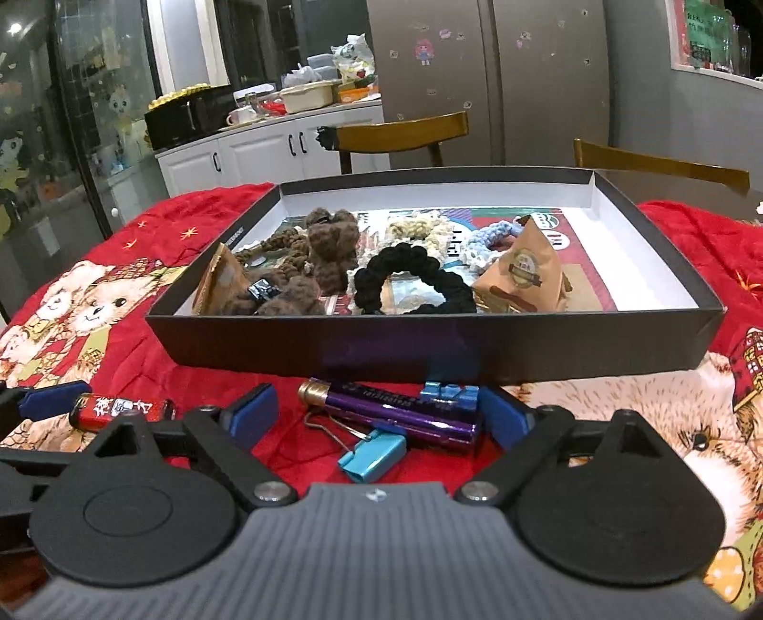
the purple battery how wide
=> 1.7 centimeters
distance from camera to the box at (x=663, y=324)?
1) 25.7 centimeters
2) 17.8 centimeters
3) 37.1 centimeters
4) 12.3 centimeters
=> 4)
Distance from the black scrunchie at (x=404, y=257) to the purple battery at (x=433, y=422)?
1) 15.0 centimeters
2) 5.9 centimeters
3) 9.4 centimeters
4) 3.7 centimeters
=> 3)
